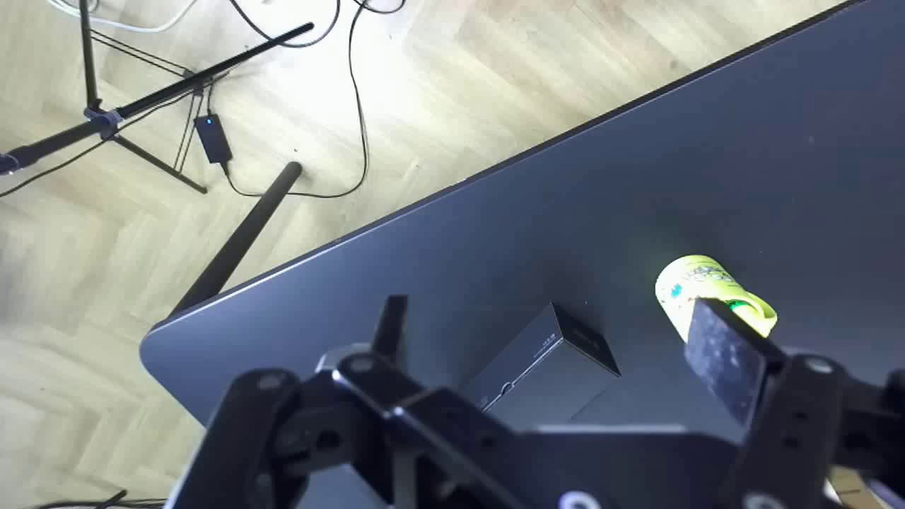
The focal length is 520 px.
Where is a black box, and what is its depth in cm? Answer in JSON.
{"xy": [554, 368], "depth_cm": 62.4}
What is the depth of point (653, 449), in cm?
9.2
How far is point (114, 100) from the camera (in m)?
1.255
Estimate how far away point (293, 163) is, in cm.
131.9
